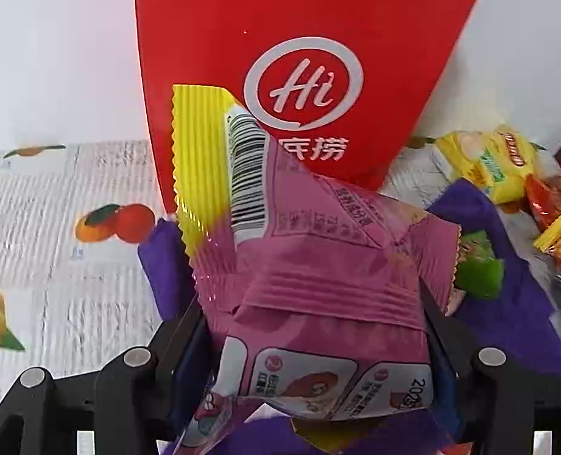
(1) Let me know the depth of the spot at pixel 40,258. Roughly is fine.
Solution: approx. 0.30 m
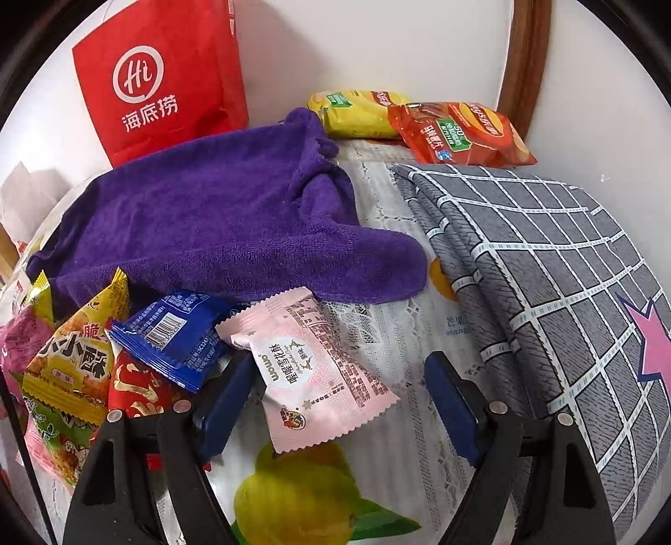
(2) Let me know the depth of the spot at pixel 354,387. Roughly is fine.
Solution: approx. 0.10 m
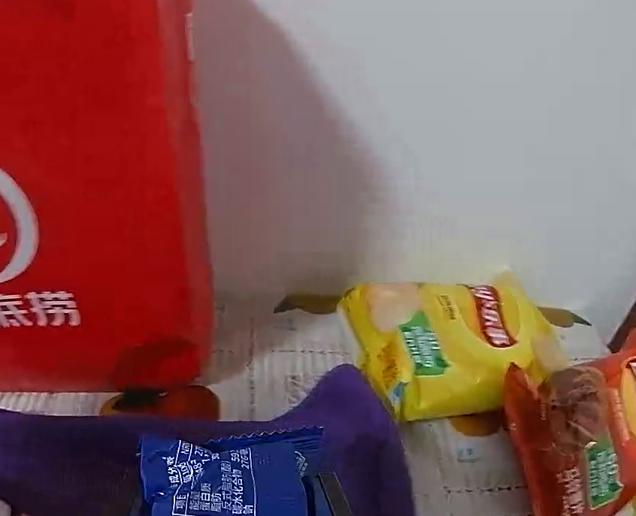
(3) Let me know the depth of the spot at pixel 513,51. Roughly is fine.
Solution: approx. 0.29 m
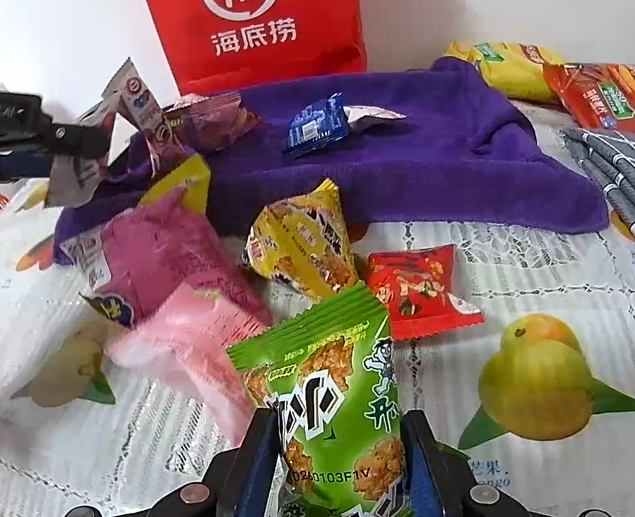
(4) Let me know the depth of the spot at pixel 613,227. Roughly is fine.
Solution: approx. 0.20 m
